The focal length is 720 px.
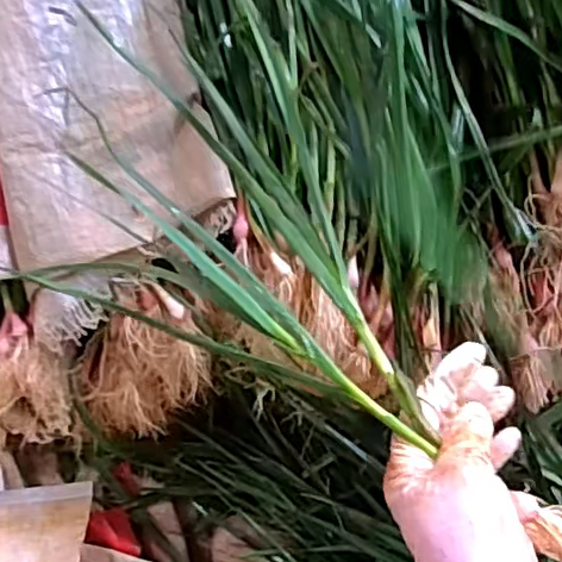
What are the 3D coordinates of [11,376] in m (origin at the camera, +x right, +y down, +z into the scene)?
(-0.217, 0.079, 0.585)

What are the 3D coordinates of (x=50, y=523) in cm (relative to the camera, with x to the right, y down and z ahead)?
(-22.0, 23.2, 67.2)

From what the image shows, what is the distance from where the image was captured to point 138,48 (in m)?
0.620

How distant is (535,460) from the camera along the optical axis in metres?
0.551

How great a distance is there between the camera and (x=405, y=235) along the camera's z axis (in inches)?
20.55

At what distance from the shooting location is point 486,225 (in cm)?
54.1

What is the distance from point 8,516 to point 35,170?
0.330 meters

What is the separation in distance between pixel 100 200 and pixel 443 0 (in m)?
0.295

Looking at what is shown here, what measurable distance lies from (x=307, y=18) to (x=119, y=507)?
0.471m

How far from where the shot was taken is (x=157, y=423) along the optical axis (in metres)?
0.648

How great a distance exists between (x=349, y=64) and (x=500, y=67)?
4.23 inches

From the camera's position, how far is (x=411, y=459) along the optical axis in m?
0.366

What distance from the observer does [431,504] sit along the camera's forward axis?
13.08 inches

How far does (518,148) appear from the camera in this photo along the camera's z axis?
1.655ft

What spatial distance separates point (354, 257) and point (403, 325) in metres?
0.062

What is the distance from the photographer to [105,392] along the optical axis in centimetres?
62.5

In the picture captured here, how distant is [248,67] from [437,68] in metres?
0.139

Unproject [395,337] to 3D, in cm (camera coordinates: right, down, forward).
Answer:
(8.4, 4.2, 52.0)
